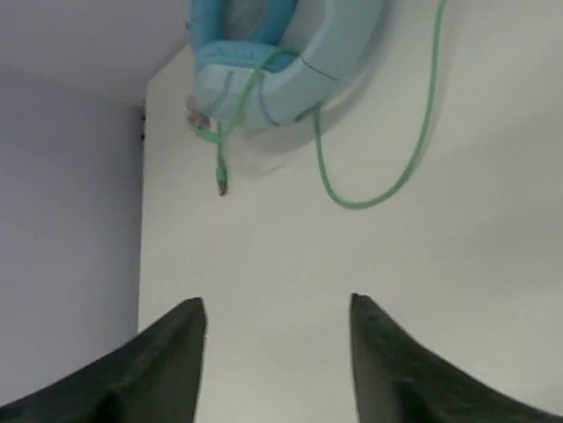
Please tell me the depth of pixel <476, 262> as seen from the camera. 31.9 centimetres from the camera.
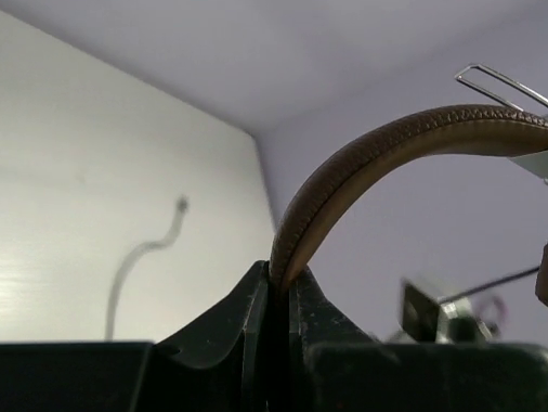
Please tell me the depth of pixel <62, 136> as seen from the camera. 51.3 centimetres from the camera.
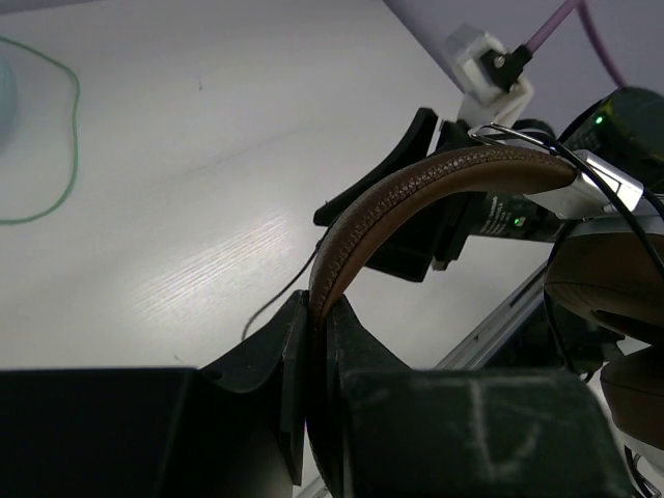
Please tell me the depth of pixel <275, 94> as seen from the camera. 61.8 centimetres from the camera.
